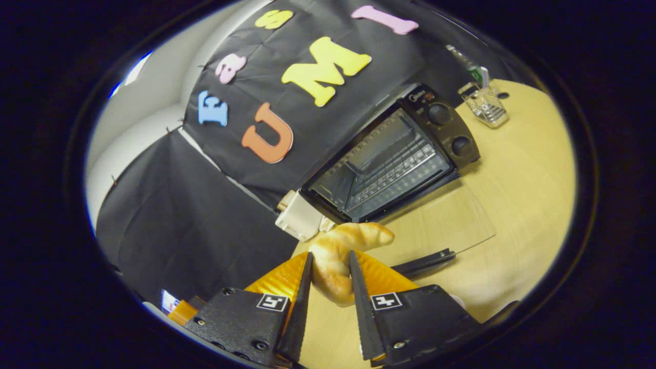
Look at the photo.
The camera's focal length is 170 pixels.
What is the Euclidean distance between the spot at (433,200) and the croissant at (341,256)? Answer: 24.6 centimeters
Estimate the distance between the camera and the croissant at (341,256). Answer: 12.9 centimeters
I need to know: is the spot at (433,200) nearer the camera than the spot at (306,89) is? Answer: yes
